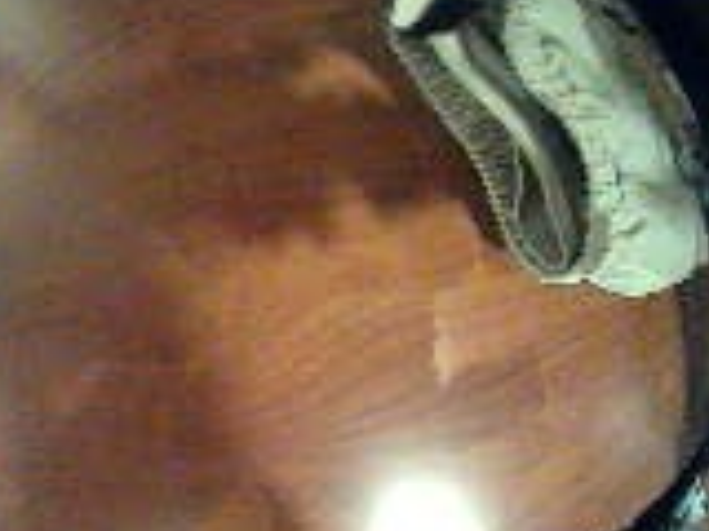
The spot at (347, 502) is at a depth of 5.4 in.
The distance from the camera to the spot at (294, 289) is 5.8 in.
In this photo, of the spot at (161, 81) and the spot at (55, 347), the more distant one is the spot at (161, 81).
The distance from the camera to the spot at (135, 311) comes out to 5.2 in.
